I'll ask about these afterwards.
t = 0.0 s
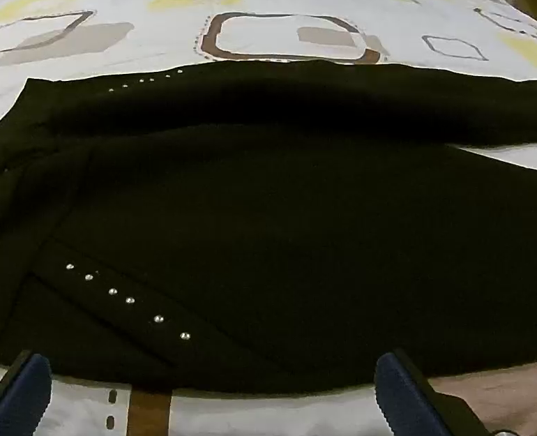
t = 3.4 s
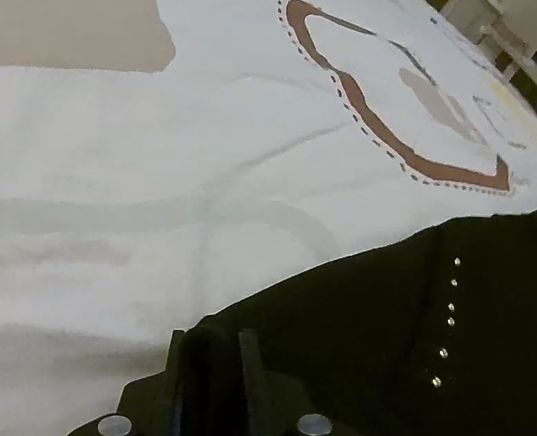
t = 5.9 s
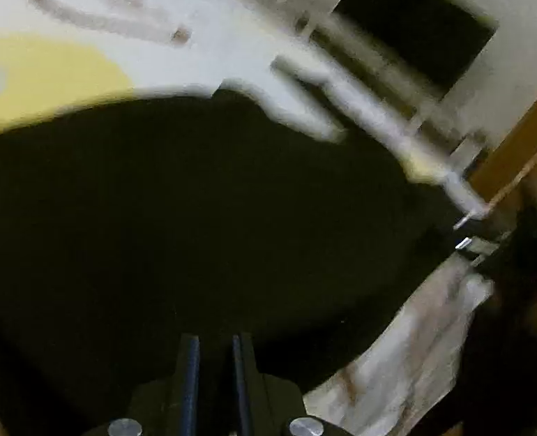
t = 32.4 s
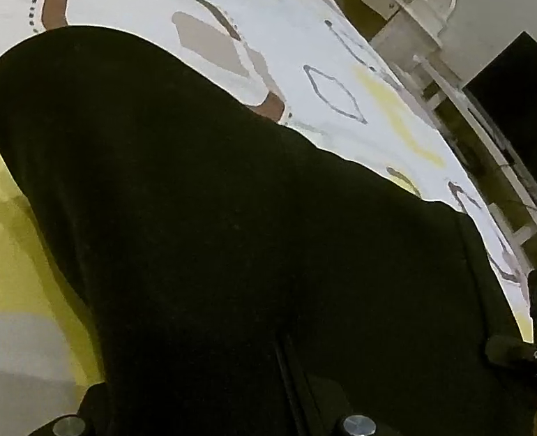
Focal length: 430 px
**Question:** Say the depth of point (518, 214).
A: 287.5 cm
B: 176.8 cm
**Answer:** B: 176.8 cm

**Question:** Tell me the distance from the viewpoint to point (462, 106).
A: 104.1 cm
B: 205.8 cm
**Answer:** B: 205.8 cm

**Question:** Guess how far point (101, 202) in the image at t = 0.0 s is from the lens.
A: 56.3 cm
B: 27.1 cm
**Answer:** B: 27.1 cm

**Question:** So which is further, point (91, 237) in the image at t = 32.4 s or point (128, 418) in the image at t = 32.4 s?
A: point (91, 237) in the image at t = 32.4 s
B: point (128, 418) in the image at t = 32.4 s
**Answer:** A: point (91, 237) in the image at t = 32.4 s

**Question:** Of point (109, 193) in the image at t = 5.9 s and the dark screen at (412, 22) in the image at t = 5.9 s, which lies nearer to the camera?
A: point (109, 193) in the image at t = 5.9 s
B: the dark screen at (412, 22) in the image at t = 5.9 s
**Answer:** A: point (109, 193) in the image at t = 5.9 s

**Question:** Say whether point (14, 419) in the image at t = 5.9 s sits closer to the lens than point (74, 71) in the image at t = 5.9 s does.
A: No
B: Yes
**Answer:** B: Yes

